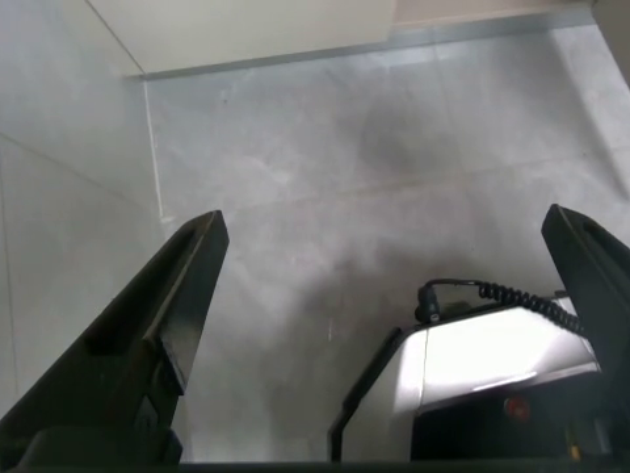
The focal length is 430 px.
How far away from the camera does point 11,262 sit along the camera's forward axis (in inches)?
15.63

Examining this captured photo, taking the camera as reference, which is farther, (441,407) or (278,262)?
(278,262)

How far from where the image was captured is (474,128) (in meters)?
0.803

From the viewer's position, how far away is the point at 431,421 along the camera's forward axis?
50.8 cm

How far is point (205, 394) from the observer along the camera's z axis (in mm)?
730

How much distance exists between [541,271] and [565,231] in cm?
74.5

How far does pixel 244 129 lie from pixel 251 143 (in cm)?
2.9

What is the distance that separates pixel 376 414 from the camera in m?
0.512

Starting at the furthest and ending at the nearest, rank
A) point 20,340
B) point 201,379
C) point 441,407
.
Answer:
1. point 201,379
2. point 441,407
3. point 20,340

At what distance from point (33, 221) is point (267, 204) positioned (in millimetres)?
391

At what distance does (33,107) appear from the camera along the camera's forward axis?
1.530 feet

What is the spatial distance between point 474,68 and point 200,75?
51.8 cm

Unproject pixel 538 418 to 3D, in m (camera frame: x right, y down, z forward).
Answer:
(0.276, 0.225, 0.501)

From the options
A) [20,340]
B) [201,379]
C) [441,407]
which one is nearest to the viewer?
[20,340]

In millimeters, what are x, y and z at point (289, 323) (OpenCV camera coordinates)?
(-44, 151, 747)

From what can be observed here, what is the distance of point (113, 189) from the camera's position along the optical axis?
62.0 cm

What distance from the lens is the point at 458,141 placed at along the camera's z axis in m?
0.800

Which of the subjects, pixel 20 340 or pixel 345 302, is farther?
pixel 345 302

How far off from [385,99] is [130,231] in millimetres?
495

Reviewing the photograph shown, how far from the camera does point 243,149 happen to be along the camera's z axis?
79.0 centimetres

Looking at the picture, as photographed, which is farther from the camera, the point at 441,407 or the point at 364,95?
the point at 364,95

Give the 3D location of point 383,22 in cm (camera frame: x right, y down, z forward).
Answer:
(10.5, -32.7, 65.2)

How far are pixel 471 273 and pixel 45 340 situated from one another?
63.6cm
